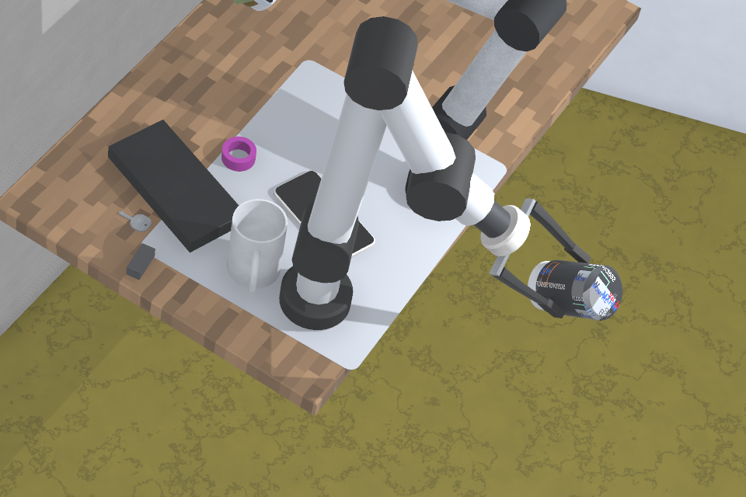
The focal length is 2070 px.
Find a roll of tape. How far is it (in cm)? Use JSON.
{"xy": [236, 161], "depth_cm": 291.5}
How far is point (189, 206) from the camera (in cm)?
284.9
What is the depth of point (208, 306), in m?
2.784
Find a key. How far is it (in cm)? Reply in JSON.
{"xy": [137, 221], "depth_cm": 285.0}
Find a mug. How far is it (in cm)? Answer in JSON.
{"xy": [256, 244], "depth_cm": 273.0}
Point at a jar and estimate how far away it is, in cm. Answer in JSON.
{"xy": [578, 288], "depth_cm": 263.3}
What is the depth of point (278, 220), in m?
2.785
